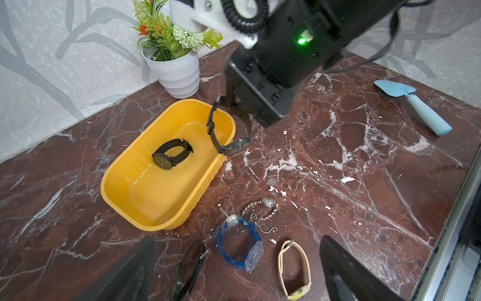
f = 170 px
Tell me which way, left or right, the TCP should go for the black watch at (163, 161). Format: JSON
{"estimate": "left"}
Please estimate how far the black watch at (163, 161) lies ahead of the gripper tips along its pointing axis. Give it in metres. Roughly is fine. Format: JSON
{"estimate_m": 0.23}
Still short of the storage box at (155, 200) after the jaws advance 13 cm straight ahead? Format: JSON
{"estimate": true}
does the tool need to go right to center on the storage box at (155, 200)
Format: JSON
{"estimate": false}
